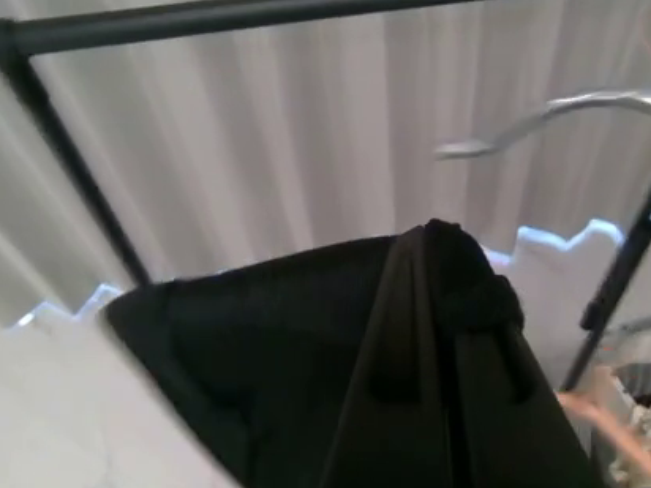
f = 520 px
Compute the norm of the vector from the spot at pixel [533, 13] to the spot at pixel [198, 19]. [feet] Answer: ~2.9 ft.
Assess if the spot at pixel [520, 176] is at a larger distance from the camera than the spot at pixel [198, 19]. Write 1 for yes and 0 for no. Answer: 1
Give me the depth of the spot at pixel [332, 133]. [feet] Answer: ~4.0 ft.
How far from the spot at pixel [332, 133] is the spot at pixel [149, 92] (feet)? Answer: ~1.3 ft.
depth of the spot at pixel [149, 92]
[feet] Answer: ~3.6 ft.
